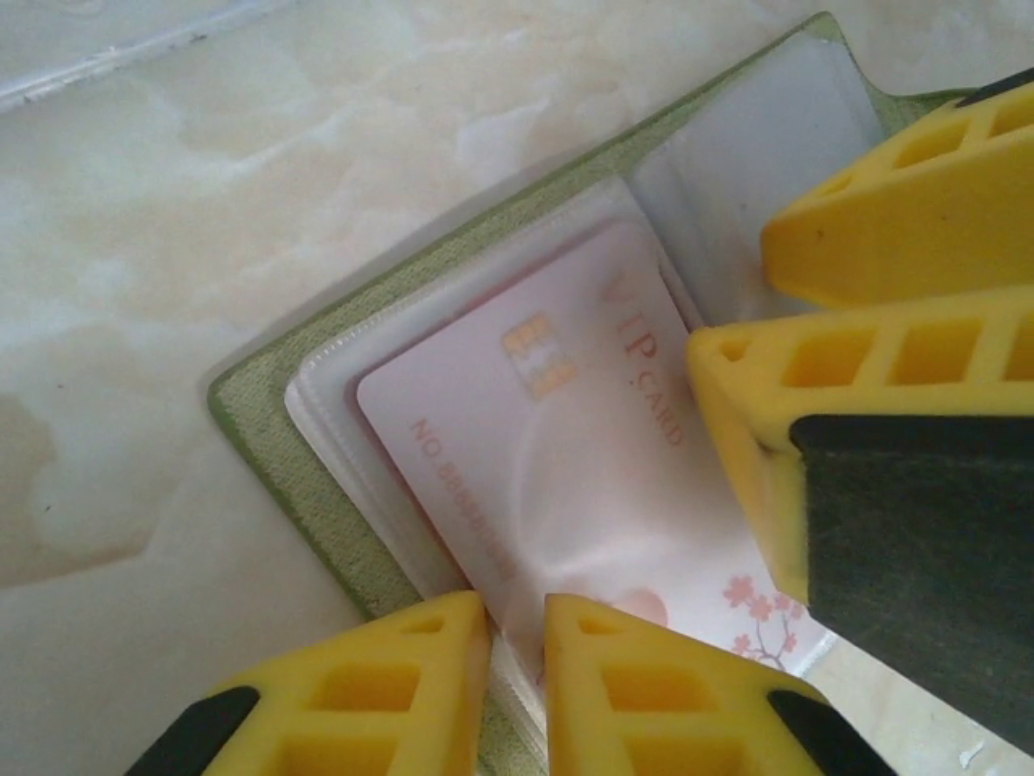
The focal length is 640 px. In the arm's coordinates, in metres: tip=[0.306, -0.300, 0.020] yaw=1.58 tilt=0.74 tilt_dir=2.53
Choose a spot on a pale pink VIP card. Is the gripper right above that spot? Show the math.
Pale pink VIP card: at (550, 438)
Spot straight below the gripper: (510, 624)
Offset right in the image ≈ 0.005 m
Offset up in the image ≈ 0.028 m
Image right, in the arm's axes = (cos(yaw), sin(yaw)) = (cos(1.58), sin(1.58)) = (-0.009, 1.000)
Image up, in the arm's axes = (-sin(yaw), cos(yaw)) = (-1.000, -0.009)
Move = offset right × image right + offset up × image up = 0.005 × (-0.009, 1.000) + 0.028 × (-1.000, -0.009) = (-0.028, 0.005) m
Target = tip + move = (0.306, -0.300) + (-0.028, 0.005) = (0.278, -0.295) m
Distance to move = √((-0.028)² + 0.005²) = 0.028 m
Lined up (within 0.02 m)? 0.028 ≥ 0.02, so no
